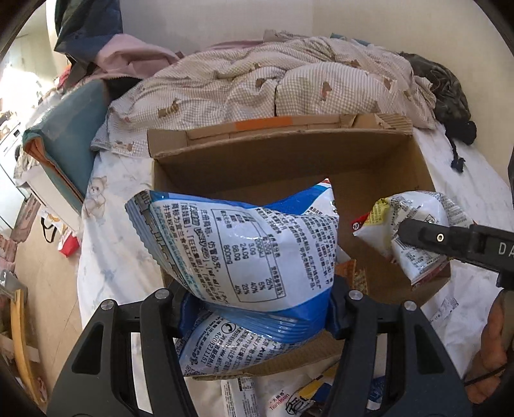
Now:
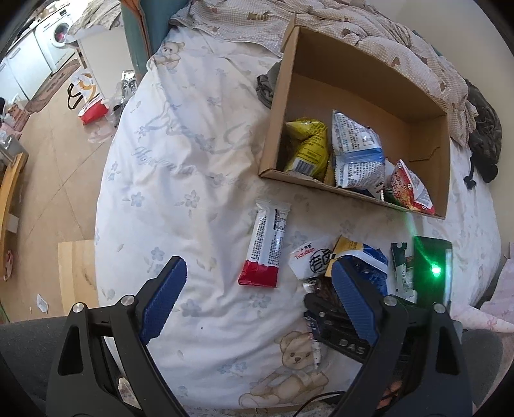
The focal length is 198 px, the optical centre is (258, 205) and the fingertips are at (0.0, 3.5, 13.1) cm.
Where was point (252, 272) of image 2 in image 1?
out of view
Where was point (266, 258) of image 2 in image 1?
[243, 415]
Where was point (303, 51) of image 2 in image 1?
[183, 176]
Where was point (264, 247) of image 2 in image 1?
[237, 408]
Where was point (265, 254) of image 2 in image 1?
[240, 413]
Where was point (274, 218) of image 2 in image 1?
[237, 381]
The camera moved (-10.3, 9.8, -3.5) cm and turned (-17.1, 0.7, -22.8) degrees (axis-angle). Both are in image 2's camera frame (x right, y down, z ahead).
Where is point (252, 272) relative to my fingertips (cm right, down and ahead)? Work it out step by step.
Same point in image 1: out of view, so can't triangulate
Depth by eye ≈ 19.8 cm
Right of the camera ≈ -0.6 cm
Down from the camera ≈ 7.0 cm
Offset = (right, down, depth) − fingertips = (-0.6, 7.0, 19.8) − (0.0, 3.5, 13.1) = (-0.6, 3.5, 6.7) cm
If I closed now, would that point be between the fingertips? no
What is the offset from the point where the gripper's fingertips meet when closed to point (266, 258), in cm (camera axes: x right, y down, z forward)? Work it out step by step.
Same point in image 1: (243, 415)
Lens distortion: too large to triangulate
Depth by eye ≈ 20.6 cm
Right of the camera = (x − centre x) × depth / focal length = (266 − 258) × 20.6 / 198 = 0.8 cm
Down from the camera = (y − centre y) × depth / focal length = (258 − 205) × 20.6 / 198 = 5.5 cm
Offset = (right, down, depth) − fingertips = (0.8, 5.5, 20.6) − (0.0, 3.5, 13.1) = (0.8, 2.0, 7.5) cm
If I closed now, would that point be between the fingertips? no
